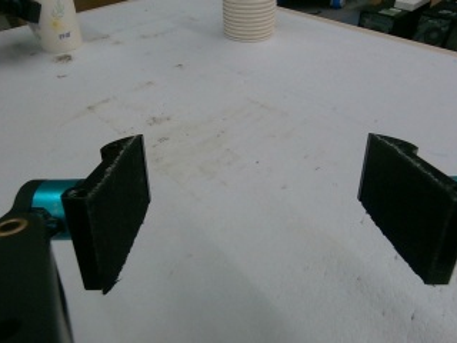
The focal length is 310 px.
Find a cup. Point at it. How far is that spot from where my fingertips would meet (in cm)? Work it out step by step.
Where the fingertips would meet: pixel (254, 195), depth ≈ 11.2 cm
Cup: pixel (56, 32), depth ≈ 39.0 cm
Forward = object depth - fingertip depth = 39.0 - 11.2 = 27.8 cm
Right of the fingertips ≈ -22.8 cm
Down from the fingertips ≈ -18.6 cm
Distance = √(forward² + right² + down²) = √(27.8² + (-22.8)² + (-18.6)²) = 40.5 cm
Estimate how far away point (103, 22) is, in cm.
49.3
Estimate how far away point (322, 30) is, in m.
0.436
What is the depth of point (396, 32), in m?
1.370
